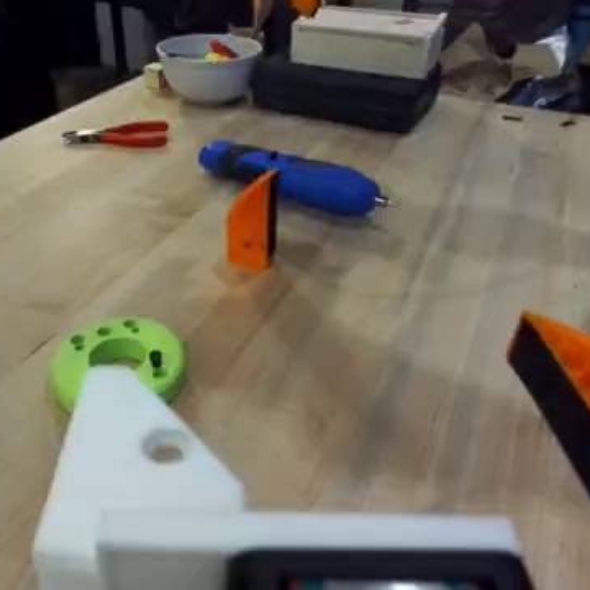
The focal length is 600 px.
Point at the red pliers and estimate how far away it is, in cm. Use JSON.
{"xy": [118, 135], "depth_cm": 75.4}
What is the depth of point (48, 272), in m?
0.52
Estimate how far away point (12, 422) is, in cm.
38.1
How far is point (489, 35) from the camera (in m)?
1.54
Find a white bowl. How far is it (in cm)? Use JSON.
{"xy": [208, 66], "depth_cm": 80.7}
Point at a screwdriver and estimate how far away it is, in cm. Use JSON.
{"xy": [290, 174], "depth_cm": 60.0}
